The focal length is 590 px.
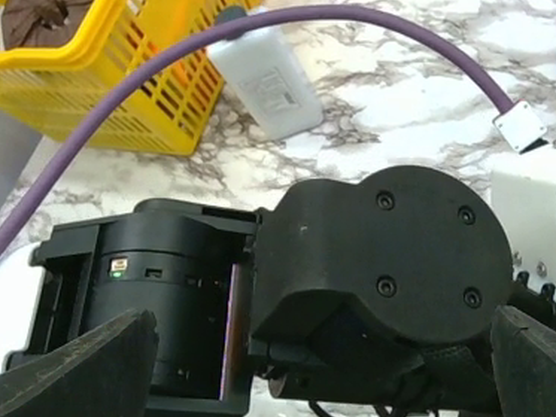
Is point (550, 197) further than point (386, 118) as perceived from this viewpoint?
No

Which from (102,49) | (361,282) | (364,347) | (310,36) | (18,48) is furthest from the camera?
(310,36)

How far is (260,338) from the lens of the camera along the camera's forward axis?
198 mm

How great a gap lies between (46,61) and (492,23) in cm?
49.9

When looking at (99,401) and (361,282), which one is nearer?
(99,401)

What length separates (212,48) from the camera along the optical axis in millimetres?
625

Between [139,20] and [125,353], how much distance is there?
0.588 meters

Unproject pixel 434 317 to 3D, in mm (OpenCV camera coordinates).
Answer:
(44, 31, 158)

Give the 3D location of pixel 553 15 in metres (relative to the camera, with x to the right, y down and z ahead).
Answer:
(0.324, -0.227, 0.666)

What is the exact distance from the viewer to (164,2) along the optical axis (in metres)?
0.693

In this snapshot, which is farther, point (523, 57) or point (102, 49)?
point (523, 57)

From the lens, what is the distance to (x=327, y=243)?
160 mm

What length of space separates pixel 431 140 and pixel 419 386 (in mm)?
466

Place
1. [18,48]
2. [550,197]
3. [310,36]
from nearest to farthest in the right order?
[550,197]
[18,48]
[310,36]

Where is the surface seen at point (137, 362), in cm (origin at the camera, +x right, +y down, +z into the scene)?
(-3.2, 3.6, 13.9)

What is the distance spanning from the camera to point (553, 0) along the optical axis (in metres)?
0.676

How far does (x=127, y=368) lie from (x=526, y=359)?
0.281ft

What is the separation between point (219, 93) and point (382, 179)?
2.230 feet

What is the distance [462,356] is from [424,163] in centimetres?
45.2

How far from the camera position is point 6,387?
0.098 m

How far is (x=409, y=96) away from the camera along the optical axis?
2.290ft

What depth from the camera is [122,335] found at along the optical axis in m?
0.130

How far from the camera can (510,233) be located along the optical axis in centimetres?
25.4
